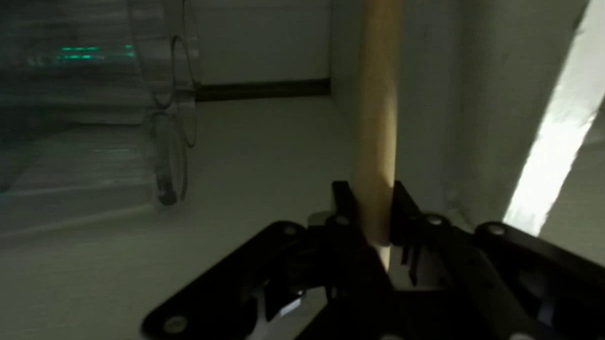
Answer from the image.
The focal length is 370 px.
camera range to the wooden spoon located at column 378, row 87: 15 centimetres.
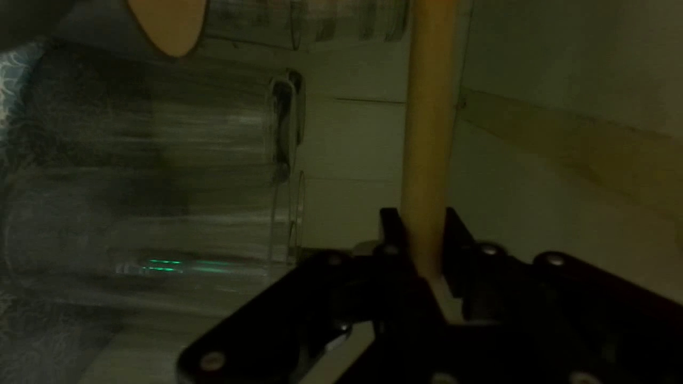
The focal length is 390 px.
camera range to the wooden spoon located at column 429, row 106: 13 centimetres.
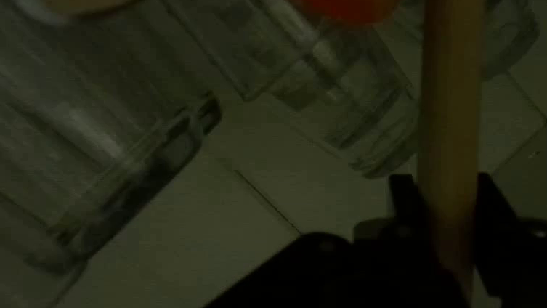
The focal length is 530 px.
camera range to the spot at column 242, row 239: 33 centimetres.
